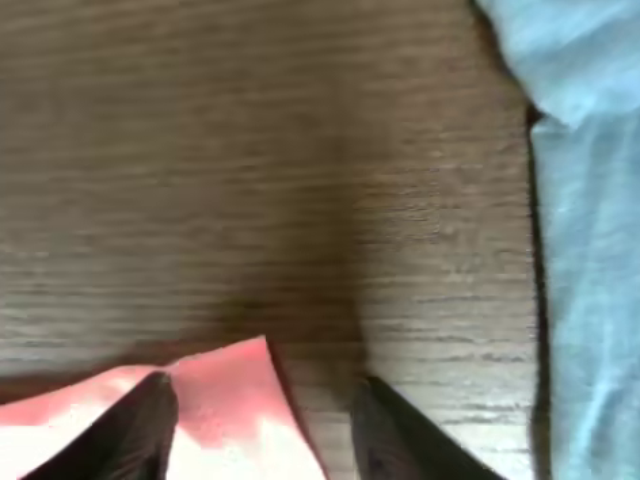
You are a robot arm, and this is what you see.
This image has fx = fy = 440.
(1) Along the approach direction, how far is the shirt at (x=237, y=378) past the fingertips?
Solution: The shirt at (x=237, y=378): 0.006 m.
